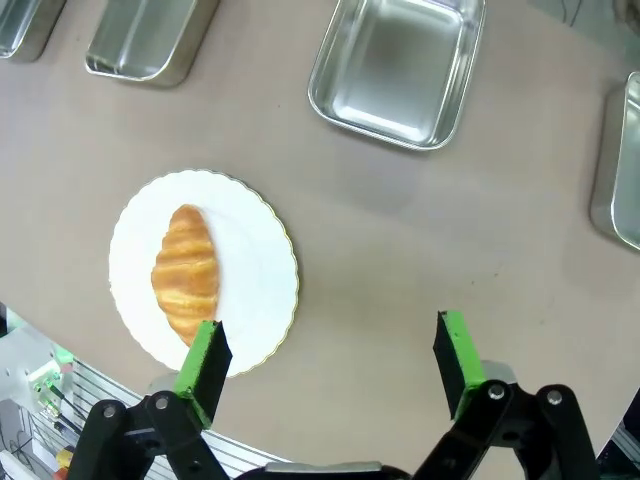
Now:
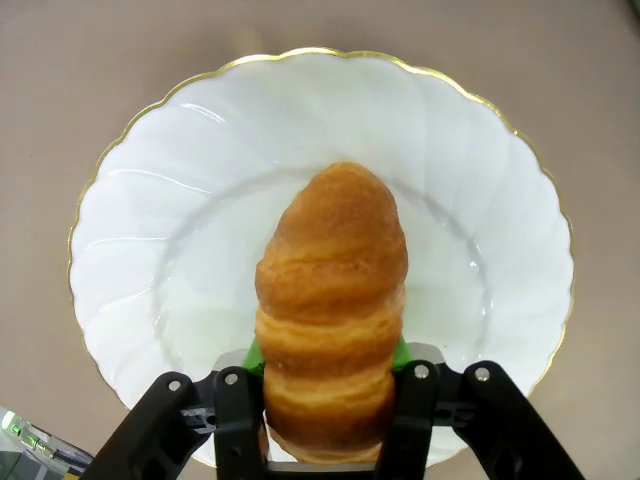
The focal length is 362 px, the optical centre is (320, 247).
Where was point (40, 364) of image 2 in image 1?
[82, 291]
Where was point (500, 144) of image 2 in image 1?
[230, 194]
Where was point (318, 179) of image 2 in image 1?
[181, 207]
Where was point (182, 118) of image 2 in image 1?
[151, 189]
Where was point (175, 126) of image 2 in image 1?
[149, 191]
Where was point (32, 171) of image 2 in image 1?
[104, 203]
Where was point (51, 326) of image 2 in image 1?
[95, 268]
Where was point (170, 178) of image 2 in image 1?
[146, 206]
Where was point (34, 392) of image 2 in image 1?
[72, 312]
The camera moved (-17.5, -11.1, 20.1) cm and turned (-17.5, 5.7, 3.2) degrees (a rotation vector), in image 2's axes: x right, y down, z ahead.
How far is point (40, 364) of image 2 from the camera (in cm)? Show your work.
Match in image 1: (82, 291)
Lens distortion: too large to triangulate
Estimated depth ≈ 16.0 cm
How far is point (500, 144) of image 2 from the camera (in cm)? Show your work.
Match in image 1: (230, 194)
Lens distortion: too large to triangulate
Estimated depth ≈ 9.4 cm
